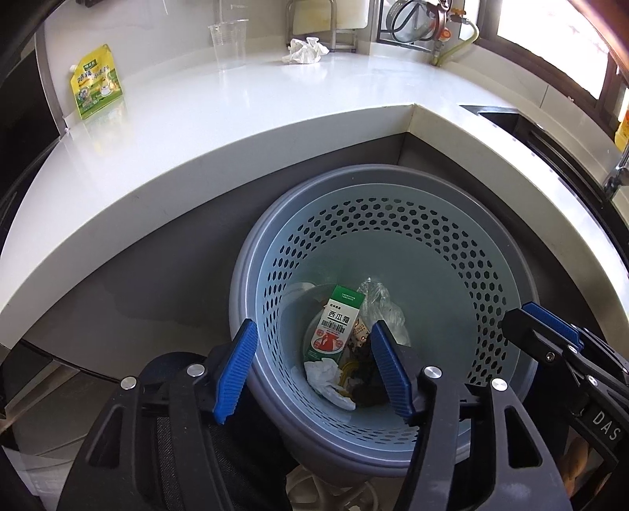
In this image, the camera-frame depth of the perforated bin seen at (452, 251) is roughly 25.5 centimetres.
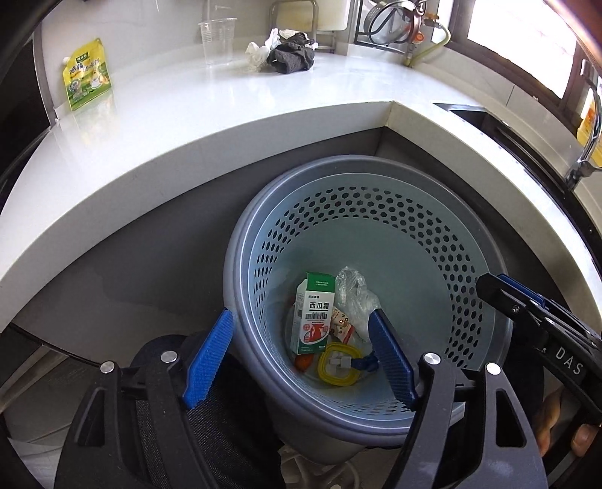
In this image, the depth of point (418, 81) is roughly 35.6 centimetres.
